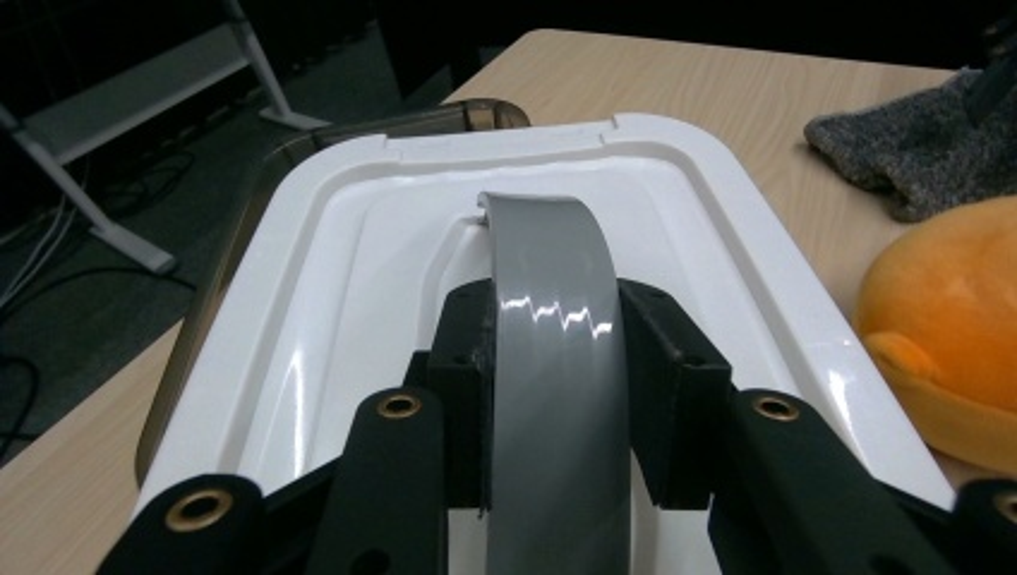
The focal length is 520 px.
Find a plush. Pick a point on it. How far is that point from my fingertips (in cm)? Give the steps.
Where the fingertips would meet: at (553, 322), depth ≈ 11.4 cm
Plush: at (934, 319), depth ≈ 22.7 cm
Forward = object depth - fingertip depth = 22.7 - 11.4 = 11.3 cm
Right of the fingertips ≈ 17.7 cm
Down from the fingertips ≈ 0.7 cm
Total distance = √(forward² + right² + down²) = √(11.3² + 17.7² + 0.7²) = 21.0 cm
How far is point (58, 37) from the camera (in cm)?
154.3
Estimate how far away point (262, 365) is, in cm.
13.1
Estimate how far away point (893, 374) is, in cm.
22.8
